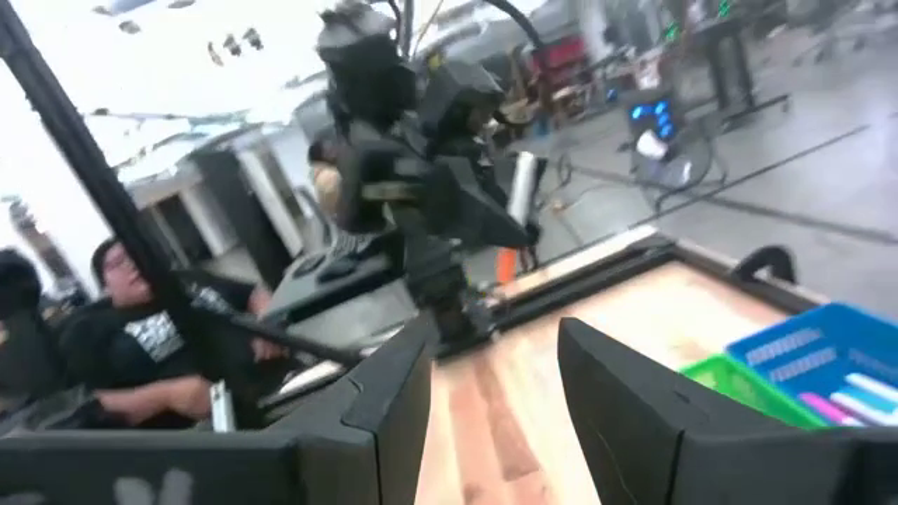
Prompt: So is the pink-capped marker located at (843, 415) left of the fingers, or right of them?
Options: left | right
Response: right

Prompt: After going 5 in forward, am I still short of the pink-capped marker located at (843, 415)?
Options: Yes | No
Response: Yes

Prompt: vertical offset of the pink-capped marker located at (843, 415) from the tool axis in the gripper's own frame?
Options: up 7.5 in | down 7.5 in
Response: down 7.5 in

